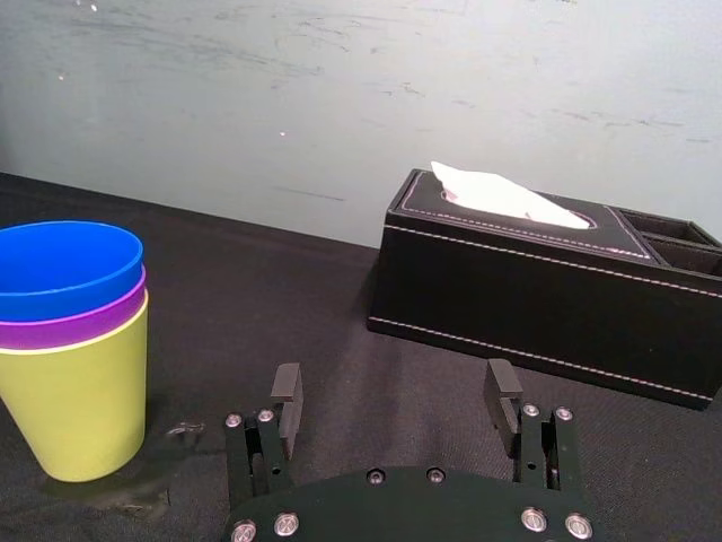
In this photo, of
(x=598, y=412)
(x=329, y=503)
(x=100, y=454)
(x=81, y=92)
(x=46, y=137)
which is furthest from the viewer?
(x=46, y=137)

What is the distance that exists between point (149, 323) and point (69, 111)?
2.215 feet

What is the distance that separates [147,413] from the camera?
23.8 cm

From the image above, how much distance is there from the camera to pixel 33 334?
0.15 metres

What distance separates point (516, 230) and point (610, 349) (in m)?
0.10

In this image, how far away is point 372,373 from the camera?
0.957ft

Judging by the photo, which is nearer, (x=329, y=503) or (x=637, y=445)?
(x=329, y=503)

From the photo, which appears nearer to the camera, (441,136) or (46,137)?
(441,136)

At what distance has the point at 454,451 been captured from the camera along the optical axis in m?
0.24

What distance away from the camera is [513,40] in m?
0.57

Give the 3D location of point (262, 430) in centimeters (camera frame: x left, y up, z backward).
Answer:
(3.6, -5.3, -15.3)

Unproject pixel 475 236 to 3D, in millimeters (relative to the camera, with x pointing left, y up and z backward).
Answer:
(-69, 26, -281)

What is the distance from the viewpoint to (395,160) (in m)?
0.67

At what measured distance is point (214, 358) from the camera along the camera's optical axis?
0.28 metres

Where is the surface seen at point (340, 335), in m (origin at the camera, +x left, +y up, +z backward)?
(0.018, -0.042, -0.324)

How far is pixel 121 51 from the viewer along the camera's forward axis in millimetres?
702

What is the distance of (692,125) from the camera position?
569mm

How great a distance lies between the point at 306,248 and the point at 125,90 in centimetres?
52.6

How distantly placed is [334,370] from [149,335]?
0.413 feet

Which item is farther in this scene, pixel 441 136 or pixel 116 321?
pixel 441 136

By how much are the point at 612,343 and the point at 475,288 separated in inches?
3.81

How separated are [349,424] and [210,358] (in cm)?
10.1

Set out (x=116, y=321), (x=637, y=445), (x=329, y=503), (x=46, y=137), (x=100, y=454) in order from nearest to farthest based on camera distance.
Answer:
(x=329, y=503) < (x=116, y=321) < (x=100, y=454) < (x=637, y=445) < (x=46, y=137)
